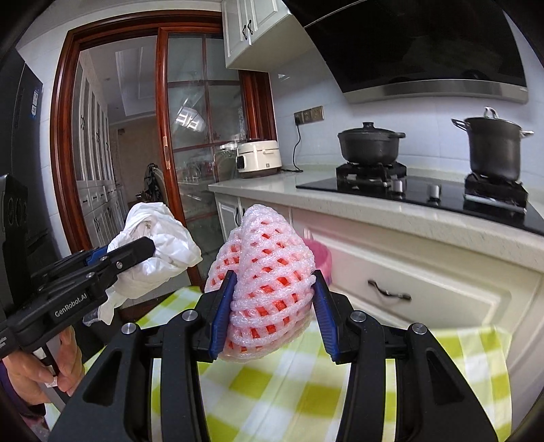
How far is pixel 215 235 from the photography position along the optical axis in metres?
1.567

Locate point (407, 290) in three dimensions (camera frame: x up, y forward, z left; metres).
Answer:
(-0.152, 0.400, -0.310)

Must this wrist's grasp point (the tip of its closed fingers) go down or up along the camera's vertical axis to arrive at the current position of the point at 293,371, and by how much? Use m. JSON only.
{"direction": "down", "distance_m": 0.203}

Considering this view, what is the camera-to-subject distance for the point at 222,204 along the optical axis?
3.997 ft

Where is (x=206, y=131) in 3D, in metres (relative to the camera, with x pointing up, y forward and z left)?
(0.670, 1.353, 0.479)

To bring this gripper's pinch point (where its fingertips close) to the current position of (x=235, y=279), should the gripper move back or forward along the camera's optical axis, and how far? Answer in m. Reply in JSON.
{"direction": "back", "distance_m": 0.018}

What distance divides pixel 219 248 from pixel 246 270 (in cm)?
156.1

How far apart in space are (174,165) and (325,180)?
99.5 centimetres

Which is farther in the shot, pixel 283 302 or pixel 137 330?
pixel 283 302

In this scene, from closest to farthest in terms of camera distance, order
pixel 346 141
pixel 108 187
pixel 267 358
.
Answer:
1. pixel 267 358
2. pixel 346 141
3. pixel 108 187

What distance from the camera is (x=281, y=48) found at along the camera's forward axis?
0.951 meters

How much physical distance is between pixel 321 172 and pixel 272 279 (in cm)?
111.9

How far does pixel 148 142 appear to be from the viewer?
441.1 centimetres

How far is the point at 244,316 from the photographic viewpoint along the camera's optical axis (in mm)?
92

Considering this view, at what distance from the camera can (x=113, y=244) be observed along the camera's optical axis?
5.71 inches

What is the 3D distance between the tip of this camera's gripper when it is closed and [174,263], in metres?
0.091

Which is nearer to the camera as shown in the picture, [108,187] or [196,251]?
[196,251]

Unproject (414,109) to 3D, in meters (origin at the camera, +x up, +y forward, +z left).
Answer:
(0.515, 0.674, -0.629)

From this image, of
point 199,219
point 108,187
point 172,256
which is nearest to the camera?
point 172,256

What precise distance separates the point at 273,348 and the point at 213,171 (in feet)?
4.915

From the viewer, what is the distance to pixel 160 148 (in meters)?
1.159

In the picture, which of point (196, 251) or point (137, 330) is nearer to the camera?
point (137, 330)

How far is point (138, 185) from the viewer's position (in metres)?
4.531

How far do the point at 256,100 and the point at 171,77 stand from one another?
69.0cm

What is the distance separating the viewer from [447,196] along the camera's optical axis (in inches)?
15.52

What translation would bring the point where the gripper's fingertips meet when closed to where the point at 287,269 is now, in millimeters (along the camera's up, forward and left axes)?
(14, -27, -6)

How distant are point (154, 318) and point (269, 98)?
1590mm
